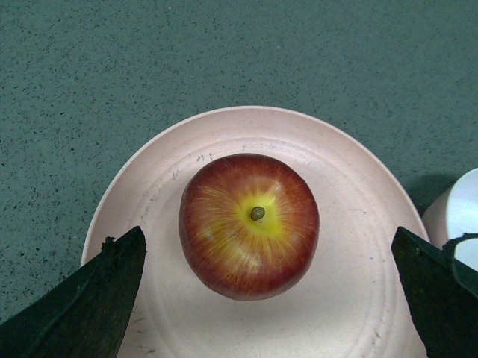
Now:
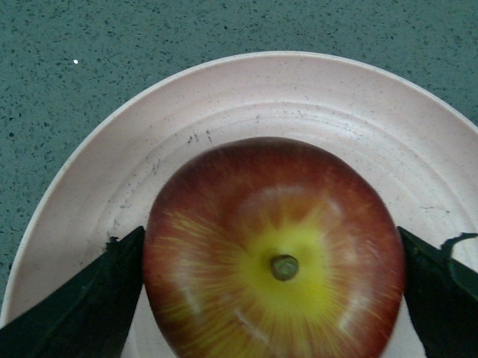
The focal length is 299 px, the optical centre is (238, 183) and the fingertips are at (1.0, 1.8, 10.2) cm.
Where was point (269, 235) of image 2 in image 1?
[250, 198]
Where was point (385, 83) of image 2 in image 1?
[324, 129]
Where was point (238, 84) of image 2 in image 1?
[232, 125]
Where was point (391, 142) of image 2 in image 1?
[330, 166]
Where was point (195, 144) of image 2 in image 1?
[201, 161]
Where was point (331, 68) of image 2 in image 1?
[291, 118]
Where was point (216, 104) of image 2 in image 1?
[217, 136]
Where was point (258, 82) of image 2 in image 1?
[245, 124]
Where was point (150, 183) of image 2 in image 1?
[170, 185]
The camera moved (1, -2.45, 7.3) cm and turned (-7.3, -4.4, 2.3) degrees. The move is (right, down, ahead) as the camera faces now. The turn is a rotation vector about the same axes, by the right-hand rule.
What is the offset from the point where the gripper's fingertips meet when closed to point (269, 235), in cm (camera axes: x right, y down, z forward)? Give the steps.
In image 1: (250, 198)
Lens distortion: small
Without the rotation = (250, 198) rotated by (7.3, 4.4, -2.3) degrees = (273, 159)
Disparity in y = 159 − 235 = -76 px
Pixels from centre = 159 − 183 = -24 px
Depth = (focal length × move down − pixels from centre × move ahead) ÷ disparity = (299 × (-2.45) − (-24) × 7.3) ÷ (-76) = (-732.55 − (-175.2)) ÷ (-76) = -557.35 ÷ (-76) = 7.3 cm
Right of the camera = (x − centre x) × depth ÷ focal length = (269 − 238) × 7.3 ÷ 299 = 0.8 cm
Down from the camera = (y − centre y) × depth ÷ focal length = (235 − 183) × 7.3 ÷ 299 = 1.3 cm
From the fingertips = (right, down, depth) − fingertips = (0.8, 1.3, 7.3) − (1.0, 1.8, 10.2) = (-0.2, -0.5, -2.9) cm
Would the fingertips close on that exact spot? no
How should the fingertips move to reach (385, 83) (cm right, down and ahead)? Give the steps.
In image 1: (324, 129)
Lens distortion: small
Without the rotation = (324, 129) rotated by (7.3, 4.4, -2.3) degrees = (350, 82)
Disparity in x = 350 − 385 = -35 px
Pixels from centre = 350 − 238 = 112 px
Depth = (focal length × move right − pixels from centre × move ahead) ÷ disparity = (299 × 1 − 112 × 7.3) ÷ (-35) = (299 − 817.6) ÷ (-35) = -518.6 ÷ (-35) = 14.8 cm
Right of the camera = (x − centre x) × depth ÷ focal length = (385 − 238) × 14.8 ÷ 299 = 7.3 cm
Down from the camera = (y − centre y) × depth ÷ focal length = (83 − 183) × 14.8 ÷ 299 = -4.9 cm
From the fingertips = (right, down, depth) − fingertips = (7.3, -4.9, 14.8) − (1.0, 1.8, 10.2) = (6.3, -6.7, 4.6) cm
Would the fingertips close on that exact spot? no
